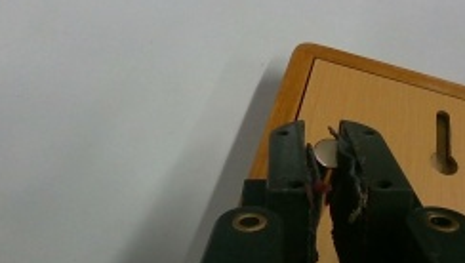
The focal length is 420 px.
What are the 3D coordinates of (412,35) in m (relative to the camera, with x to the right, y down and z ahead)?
(0.103, -0.055, 0.228)

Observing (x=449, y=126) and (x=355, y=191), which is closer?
(x=355, y=191)

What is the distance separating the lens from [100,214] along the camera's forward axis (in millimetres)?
132

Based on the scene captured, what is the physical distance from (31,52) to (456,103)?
0.527 feet

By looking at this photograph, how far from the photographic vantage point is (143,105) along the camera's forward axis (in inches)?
6.26

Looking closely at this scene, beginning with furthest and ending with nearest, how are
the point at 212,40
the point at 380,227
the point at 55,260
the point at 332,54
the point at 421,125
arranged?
the point at 212,40 → the point at 332,54 → the point at 421,125 → the point at 55,260 → the point at 380,227

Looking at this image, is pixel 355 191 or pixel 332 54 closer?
pixel 355 191

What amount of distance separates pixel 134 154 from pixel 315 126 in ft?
0.205

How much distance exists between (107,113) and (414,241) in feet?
0.391

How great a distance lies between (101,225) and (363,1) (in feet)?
0.613

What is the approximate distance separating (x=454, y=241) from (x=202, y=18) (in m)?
0.158

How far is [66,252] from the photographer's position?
0.124 metres

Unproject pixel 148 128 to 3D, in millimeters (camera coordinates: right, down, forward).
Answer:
(-30, -1, 154)

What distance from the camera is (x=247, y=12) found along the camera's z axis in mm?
203

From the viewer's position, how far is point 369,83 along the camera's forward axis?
0.157m

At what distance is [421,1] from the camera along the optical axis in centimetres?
25.1

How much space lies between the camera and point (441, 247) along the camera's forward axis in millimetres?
59

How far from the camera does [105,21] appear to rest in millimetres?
178

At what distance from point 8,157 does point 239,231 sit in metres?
0.100

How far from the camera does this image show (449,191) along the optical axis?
0.397 ft

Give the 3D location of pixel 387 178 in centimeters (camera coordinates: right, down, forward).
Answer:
(2.8, 0.8, 7.2)

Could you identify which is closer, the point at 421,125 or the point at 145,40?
the point at 421,125

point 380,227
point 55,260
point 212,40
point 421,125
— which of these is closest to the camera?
point 380,227
